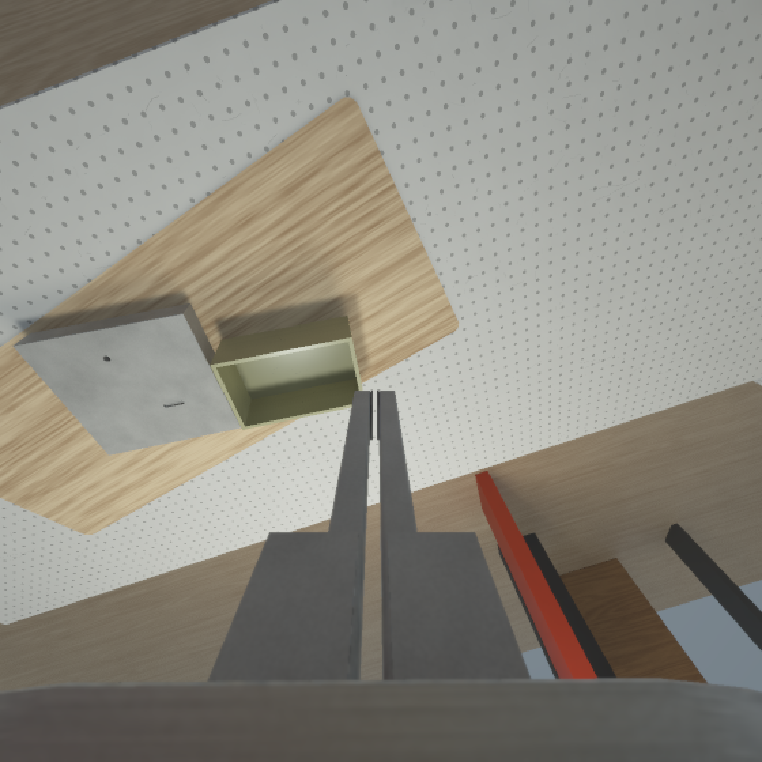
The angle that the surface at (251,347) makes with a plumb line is 0 degrees.
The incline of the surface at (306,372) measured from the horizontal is 0 degrees.
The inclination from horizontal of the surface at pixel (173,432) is 0 degrees.
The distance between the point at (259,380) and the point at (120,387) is 13.8 cm.
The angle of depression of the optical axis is 54 degrees.
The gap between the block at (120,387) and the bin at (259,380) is 1.2 cm.
